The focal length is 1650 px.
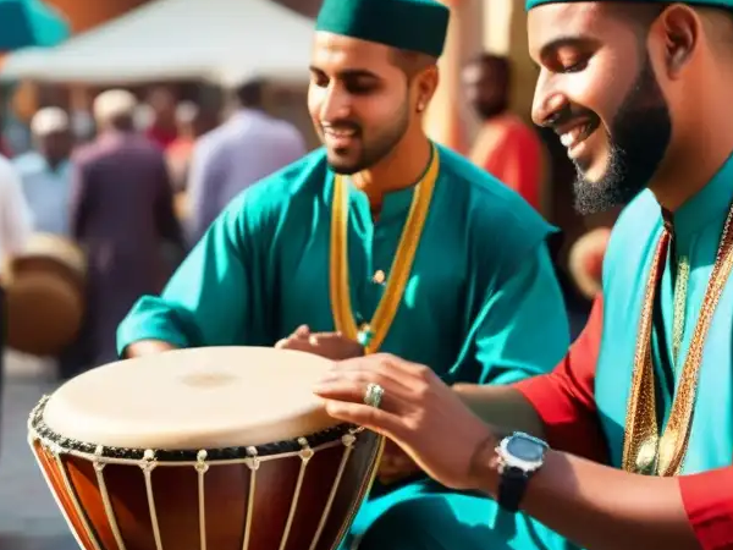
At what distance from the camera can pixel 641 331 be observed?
2598 mm

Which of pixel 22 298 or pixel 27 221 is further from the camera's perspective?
pixel 22 298

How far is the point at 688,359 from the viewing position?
2.45 m

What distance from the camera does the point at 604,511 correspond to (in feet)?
7.23

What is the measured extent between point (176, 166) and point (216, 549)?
401 inches

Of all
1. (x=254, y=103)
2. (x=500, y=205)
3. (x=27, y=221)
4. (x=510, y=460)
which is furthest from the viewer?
(x=254, y=103)

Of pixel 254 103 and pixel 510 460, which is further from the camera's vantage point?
pixel 254 103

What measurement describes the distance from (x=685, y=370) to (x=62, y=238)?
330 inches

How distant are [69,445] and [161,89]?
12724 mm

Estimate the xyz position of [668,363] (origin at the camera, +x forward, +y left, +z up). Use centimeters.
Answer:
(258, -47, -14)

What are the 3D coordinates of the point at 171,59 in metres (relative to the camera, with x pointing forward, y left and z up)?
(12.71, 1.50, 1.66)

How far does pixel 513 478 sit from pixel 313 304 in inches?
57.8

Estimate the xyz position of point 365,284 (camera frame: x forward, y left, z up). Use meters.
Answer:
(3.61, 0.00, -0.02)

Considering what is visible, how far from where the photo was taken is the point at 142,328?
3.55 meters

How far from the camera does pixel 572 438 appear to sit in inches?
111

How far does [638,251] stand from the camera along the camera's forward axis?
2.71 meters

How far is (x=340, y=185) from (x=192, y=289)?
1.31ft

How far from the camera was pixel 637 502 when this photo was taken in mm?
2200

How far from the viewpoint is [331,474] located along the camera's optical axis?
282 cm

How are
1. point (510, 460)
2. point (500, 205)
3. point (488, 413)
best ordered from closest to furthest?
point (510, 460) → point (488, 413) → point (500, 205)

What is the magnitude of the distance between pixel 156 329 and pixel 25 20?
5957 mm

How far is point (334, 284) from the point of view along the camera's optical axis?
11.9ft

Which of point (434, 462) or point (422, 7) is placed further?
point (422, 7)
